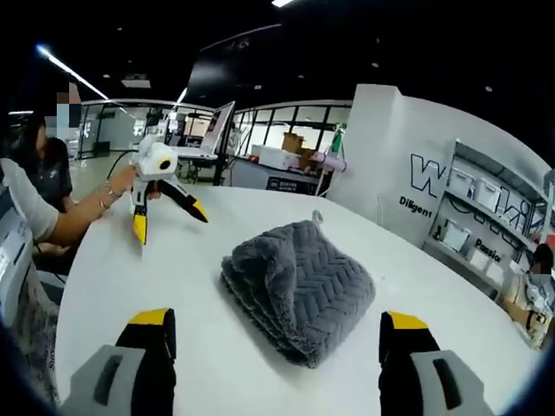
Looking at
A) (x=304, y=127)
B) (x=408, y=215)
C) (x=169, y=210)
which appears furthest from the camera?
(x=304, y=127)

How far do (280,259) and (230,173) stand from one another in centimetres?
278.9

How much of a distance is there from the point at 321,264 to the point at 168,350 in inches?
8.98

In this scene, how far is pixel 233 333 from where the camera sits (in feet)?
0.57

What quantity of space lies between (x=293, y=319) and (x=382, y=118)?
2.80 meters

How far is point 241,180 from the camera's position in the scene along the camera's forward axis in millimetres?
2607

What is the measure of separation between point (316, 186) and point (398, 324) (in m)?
2.74

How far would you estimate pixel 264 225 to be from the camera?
51.0 cm

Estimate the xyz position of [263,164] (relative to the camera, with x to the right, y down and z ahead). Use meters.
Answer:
(-0.177, -0.564, 2.377)

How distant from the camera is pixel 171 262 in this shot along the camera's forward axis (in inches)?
10.13

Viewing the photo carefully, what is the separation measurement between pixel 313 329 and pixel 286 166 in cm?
234.6

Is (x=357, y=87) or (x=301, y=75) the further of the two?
(x=301, y=75)

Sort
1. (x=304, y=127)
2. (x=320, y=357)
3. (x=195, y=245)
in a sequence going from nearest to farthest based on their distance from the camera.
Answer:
(x=320, y=357), (x=195, y=245), (x=304, y=127)

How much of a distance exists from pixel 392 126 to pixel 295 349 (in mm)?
2751

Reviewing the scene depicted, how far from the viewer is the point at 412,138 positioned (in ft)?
6.49

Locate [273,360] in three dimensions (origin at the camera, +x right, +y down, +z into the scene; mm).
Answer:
(-5, 162, 151)

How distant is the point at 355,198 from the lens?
249.1 cm

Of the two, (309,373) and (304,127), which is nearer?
(309,373)

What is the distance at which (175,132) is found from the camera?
188.20 inches

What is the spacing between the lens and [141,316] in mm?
67

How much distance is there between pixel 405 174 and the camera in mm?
2102

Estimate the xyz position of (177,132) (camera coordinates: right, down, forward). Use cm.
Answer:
(-303.3, -237.0, 482.0)

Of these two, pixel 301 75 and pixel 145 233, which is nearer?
pixel 145 233
